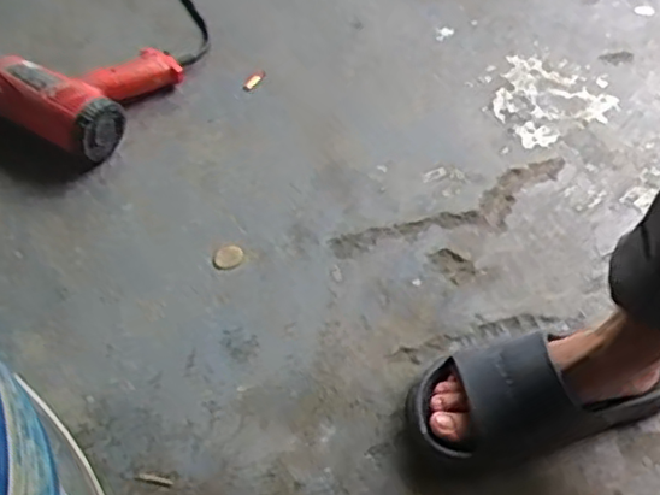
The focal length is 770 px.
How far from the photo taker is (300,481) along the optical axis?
2.295 feet

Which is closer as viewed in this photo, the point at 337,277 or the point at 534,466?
the point at 534,466

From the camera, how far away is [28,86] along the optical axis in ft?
2.753

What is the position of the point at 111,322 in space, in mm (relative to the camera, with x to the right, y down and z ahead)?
(-221, 76, 778)

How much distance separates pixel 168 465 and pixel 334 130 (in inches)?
18.28

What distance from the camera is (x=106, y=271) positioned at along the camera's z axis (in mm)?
807

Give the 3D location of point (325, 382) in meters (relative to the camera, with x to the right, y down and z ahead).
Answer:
(-0.004, 0.132, 0.757)

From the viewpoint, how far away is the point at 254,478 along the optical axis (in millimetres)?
698

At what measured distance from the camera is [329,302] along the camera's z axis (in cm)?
81.6

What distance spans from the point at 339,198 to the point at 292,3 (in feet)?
1.205

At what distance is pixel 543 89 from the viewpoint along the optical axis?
1.025 metres

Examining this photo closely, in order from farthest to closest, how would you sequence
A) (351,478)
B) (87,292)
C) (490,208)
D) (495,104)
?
1. (495,104)
2. (490,208)
3. (87,292)
4. (351,478)

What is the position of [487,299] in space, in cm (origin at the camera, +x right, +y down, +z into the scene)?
(16.8, 5.5, 82.6)

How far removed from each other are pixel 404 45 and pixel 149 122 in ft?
1.263

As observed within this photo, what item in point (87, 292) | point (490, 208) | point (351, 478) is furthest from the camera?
point (490, 208)

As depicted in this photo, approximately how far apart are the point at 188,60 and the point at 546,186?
0.471m

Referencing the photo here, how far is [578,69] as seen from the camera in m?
1.047

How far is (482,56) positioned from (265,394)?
0.578 meters

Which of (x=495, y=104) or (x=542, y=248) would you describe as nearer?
(x=542, y=248)

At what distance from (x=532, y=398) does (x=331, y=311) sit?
0.223 m

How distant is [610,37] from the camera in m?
1.087

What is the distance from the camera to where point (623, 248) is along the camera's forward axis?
622 millimetres

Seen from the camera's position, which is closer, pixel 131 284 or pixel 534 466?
pixel 534 466
